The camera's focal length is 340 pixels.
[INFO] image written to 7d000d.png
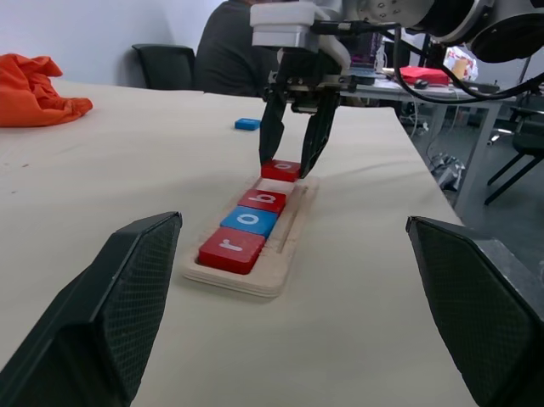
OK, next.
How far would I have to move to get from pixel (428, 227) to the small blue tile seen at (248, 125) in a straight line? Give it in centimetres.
39.6 centimeters
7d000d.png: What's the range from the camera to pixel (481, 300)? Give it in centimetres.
6.7 centimeters
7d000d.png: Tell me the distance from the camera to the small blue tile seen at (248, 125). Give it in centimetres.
46.4 centimeters
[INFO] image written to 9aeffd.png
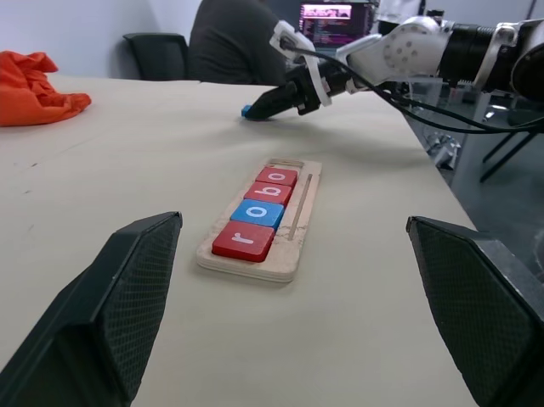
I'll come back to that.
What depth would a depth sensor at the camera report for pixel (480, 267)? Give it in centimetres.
6.9 centimeters
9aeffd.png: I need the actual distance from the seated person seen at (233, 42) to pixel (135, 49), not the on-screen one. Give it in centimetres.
40.7 centimeters
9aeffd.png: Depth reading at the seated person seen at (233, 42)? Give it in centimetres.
98.0 centimeters
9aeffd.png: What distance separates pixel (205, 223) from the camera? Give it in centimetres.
24.6 centimeters
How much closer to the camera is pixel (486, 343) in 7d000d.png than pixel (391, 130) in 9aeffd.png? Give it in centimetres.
37.7 centimeters
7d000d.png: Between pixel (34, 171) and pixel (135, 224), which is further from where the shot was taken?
pixel (34, 171)
